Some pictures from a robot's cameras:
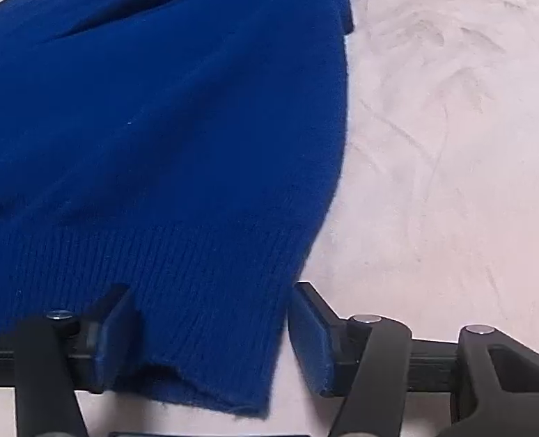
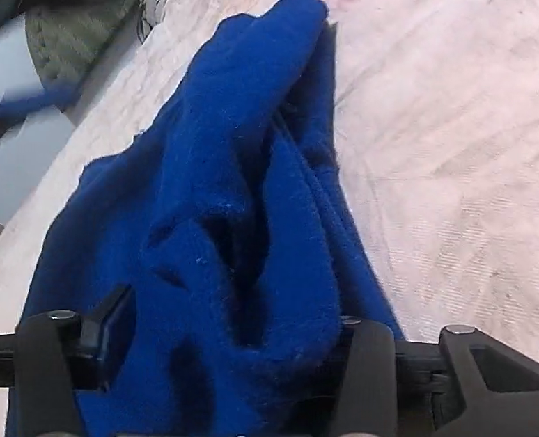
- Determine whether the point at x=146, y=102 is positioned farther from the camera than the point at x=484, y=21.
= Yes
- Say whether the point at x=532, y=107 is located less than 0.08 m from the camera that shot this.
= No
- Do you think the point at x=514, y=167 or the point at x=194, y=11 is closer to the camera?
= point at x=514, y=167
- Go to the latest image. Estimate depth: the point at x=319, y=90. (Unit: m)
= 0.216
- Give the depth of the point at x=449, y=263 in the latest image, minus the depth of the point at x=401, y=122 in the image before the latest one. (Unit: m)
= -0.064
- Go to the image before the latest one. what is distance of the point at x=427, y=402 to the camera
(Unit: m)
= 0.120
